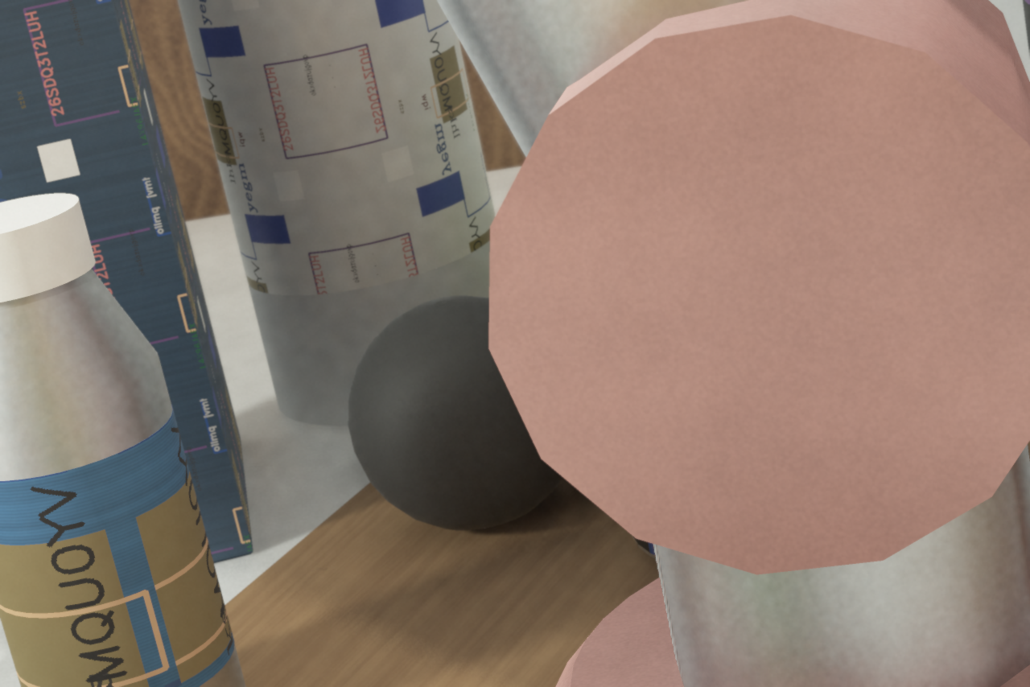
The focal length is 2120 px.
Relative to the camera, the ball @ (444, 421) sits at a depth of 48.6 centimetres.
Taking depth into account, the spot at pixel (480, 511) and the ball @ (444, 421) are 2.6 centimetres apart.
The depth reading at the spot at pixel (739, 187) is 28.4 centimetres.
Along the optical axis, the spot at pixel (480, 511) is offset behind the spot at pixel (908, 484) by 20.4 centimetres.
